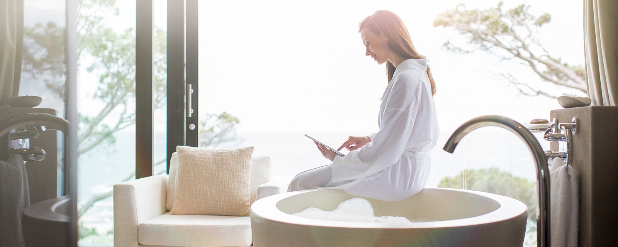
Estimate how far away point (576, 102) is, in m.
2.04
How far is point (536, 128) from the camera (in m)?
1.94
